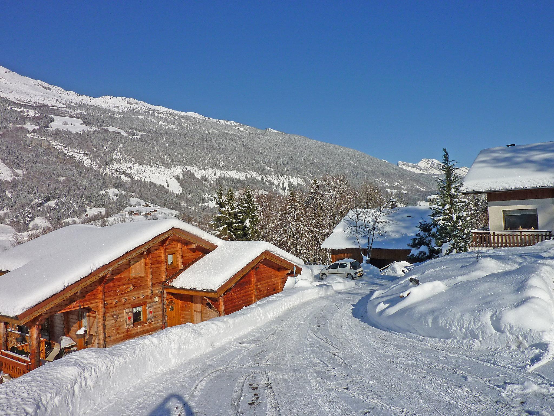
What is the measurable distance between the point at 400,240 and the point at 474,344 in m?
27.2

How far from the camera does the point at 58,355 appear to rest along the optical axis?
48.2ft

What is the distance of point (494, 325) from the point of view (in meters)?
7.71

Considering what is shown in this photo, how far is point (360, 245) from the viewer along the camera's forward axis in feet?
115

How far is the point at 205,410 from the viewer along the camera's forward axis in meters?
6.09

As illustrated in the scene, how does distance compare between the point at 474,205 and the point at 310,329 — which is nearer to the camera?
the point at 310,329

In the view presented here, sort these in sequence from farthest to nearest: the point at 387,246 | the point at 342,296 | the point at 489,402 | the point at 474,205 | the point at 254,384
the point at 474,205 → the point at 387,246 → the point at 342,296 → the point at 254,384 → the point at 489,402

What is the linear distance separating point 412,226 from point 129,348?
33212mm

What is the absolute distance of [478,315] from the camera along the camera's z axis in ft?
26.7

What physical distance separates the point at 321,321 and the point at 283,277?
964 cm

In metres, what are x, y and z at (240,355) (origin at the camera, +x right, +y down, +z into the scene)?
(-1.03, 4.10, 9.31)

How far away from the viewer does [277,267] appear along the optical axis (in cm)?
2180

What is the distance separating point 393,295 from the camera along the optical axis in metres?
12.2

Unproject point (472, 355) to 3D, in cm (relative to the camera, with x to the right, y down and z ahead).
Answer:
(439, 331, 750)

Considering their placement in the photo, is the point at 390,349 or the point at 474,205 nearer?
the point at 390,349

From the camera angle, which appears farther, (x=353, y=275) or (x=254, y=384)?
(x=353, y=275)

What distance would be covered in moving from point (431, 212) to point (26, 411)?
37.4 metres

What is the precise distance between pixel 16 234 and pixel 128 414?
255 feet

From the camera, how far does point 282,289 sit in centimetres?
2222

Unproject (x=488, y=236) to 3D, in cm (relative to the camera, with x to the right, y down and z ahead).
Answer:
(1214, 163, 1919)

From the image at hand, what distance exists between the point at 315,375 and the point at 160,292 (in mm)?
12060

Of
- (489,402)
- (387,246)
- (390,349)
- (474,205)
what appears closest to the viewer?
(489,402)

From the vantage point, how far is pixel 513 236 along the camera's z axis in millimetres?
18266
